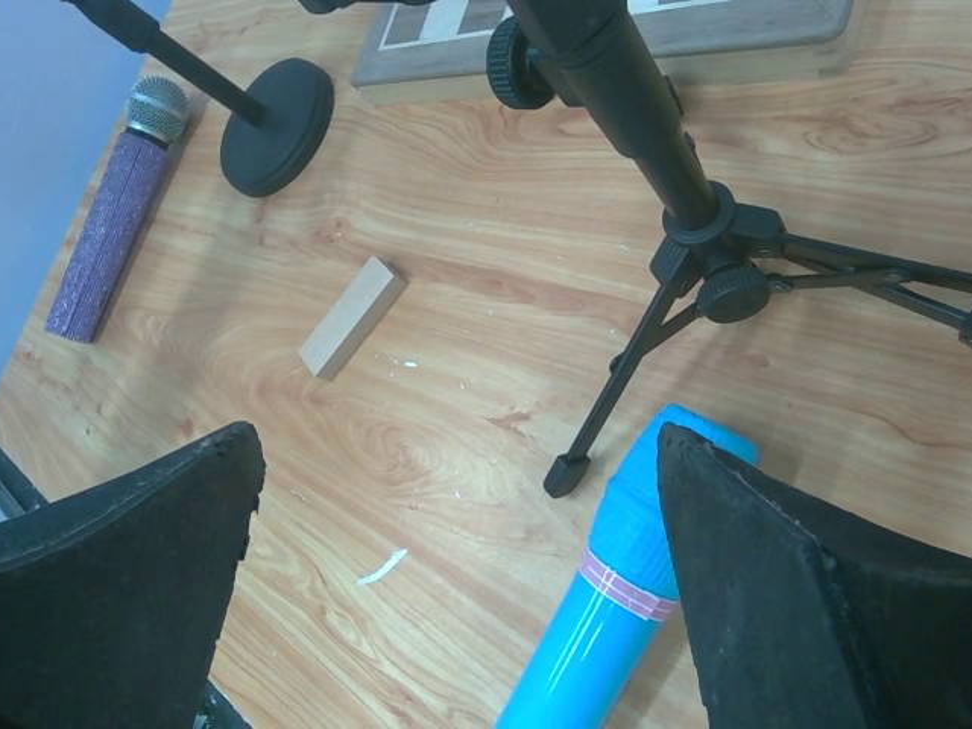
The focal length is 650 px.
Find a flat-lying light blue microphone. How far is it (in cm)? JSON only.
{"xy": [615, 608], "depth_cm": 22.2}
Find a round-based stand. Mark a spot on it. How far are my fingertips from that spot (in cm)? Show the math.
Where the fingertips would meet: at (451, 440), depth ≈ 14.9 cm
Round-based stand: at (268, 152), depth ≈ 46.8 cm
Forward = object depth - fingertip depth = 46.8 - 14.9 = 31.9 cm
Right of the fingertips ≈ -14.5 cm
Down from the fingertips ≈ -16.8 cm
Straight-line distance = sqrt(forward^2 + right^2 + down^2) = sqrt(31.9^2 + (-14.5)^2 + (-16.8)^2) = 38.9 cm
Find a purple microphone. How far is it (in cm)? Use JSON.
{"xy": [160, 105], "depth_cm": 55.1}
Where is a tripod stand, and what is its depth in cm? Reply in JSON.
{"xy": [567, 52], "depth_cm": 13.3}
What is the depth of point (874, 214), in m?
0.246
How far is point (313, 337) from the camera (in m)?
0.387
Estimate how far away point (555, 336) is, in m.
0.310
